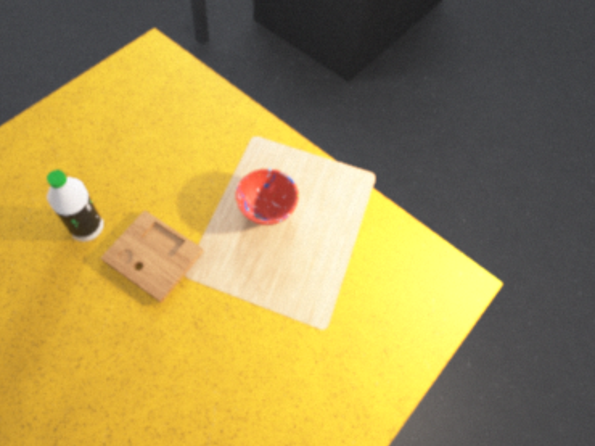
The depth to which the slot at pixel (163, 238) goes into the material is 1 cm.
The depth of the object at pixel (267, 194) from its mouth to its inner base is 5 cm.
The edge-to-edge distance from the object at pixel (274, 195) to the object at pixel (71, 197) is 26 cm.
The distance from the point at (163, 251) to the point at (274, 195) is 24 cm.
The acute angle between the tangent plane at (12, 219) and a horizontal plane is 0°.
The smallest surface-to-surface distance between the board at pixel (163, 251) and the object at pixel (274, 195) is 10 cm.
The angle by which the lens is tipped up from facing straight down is 28°.
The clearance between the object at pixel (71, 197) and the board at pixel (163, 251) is 4 cm.
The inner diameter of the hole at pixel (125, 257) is 3 cm.
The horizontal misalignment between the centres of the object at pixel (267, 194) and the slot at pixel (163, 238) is 21 cm.
